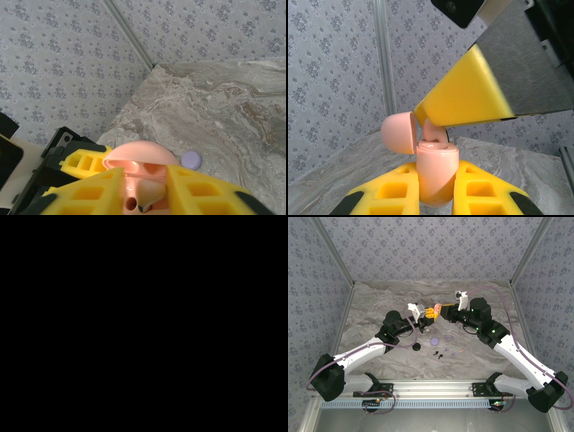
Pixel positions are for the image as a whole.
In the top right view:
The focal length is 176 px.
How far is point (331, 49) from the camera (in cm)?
57.5
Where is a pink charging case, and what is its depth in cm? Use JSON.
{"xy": [435, 172], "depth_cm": 8.2}
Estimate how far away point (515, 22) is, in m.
0.080
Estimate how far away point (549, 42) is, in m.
0.085
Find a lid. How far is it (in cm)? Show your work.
Pixel: (399, 132)
Endpoints: (397, 114), (399, 152)
Apparent size = sqrt((399 - 397)**2 + (152 - 114)**2) = 38 px
Physical size ~ 2.3 cm
Depth = focal length * physical size / apparent size = 176 * 2.3 / 38 = 10.7 cm
